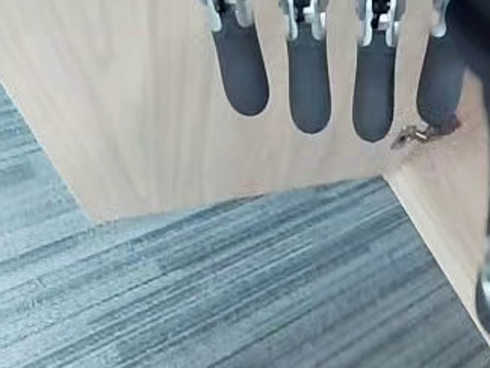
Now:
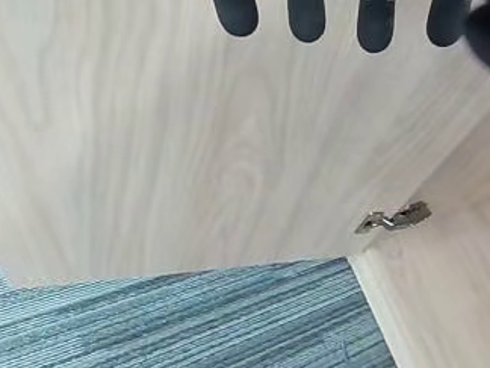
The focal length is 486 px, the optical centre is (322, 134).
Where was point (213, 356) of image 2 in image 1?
[275, 269]
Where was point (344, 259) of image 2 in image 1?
[381, 178]
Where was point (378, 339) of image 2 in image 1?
[419, 245]
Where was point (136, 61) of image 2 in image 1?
out of view
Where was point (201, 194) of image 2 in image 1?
[249, 118]
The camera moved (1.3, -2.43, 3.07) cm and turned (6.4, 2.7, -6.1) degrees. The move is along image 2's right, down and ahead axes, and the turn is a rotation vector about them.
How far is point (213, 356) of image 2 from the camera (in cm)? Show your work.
Match in image 1: (275, 269)
Lens distortion: small
Without the rotation = (275, 269) rotated by (-6.4, -2.7, 6.1) degrees = (232, 323)
Parallax in y = 323 - 356 = -33 px
Pixels from centre = 323 - 134 = 189 px
Depth = (focal length × move down - pixels from centre × move ahead) / parallax = (486 × (-2.43) - 189 × 3.07) / (-33) = (-1180.98 - 580.23) / (-33) = -1761.21 / (-33) = 53.4 cm
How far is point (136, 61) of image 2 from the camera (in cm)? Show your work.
Match in image 1: out of view, so can't triangulate
Depth by eye ≈ 26.6 cm
